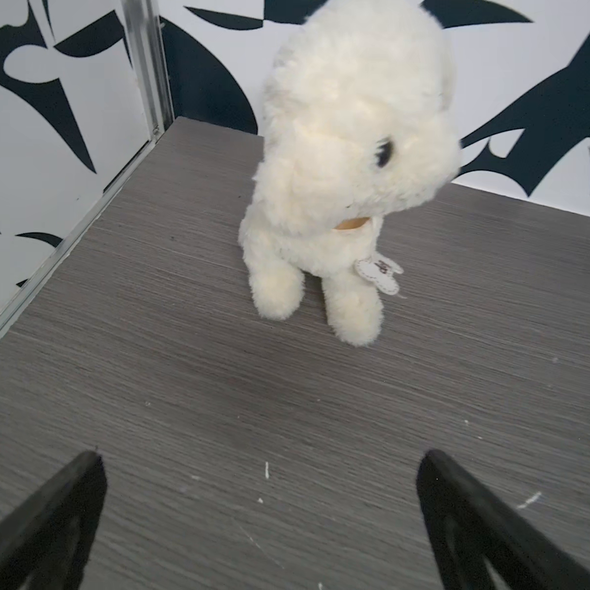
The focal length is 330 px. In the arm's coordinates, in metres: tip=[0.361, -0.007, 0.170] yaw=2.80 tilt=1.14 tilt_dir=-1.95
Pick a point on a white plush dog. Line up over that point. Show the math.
White plush dog: at (362, 140)
Spot straight below the gripper: (240, 522)
Gap right in the image ≈ 0.050 m
Gap up in the image ≈ 0.127 m
Image right, in the arm's axes = (cos(yaw), sin(yaw)) = (cos(2.80), sin(2.80)) = (-0.942, 0.335)
Image up, in the arm's axes = (-sin(yaw), cos(yaw)) = (-0.335, -0.942)
Move = gap right × image right + gap up × image up = 0.050 × (-0.942, 0.335) + 0.127 × (-0.335, -0.942) = (-0.090, -0.103) m
New position = tip + move = (0.361, -0.007) + (-0.090, -0.103) = (0.271, -0.110) m
Distance to move = √((-0.090)² + (-0.103)²) = 0.137 m
Already lined up (within 0.02 m)? 0.137 ≥ 0.02, so no
